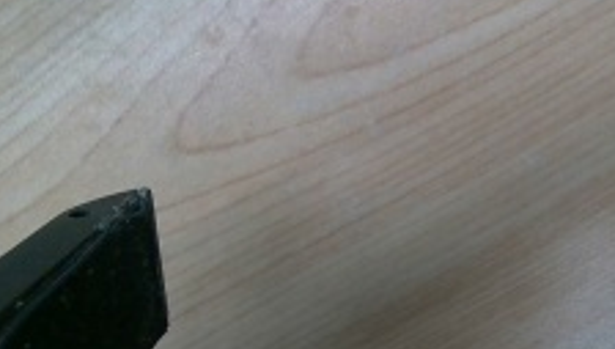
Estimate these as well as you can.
Measured from the camera, the spot at (487,303) is 0.116 metres away.
The spot at (229,287) is at a depth of 0.127 metres.
The estimated depth of the spot at (53,15) from the camera is 0.126 metres.
The range from the camera to the spot at (207,188) is 0.125 metres.
The straight-line distance between the spot at (388,265) and the spot at (487,303) is 0.022 metres.
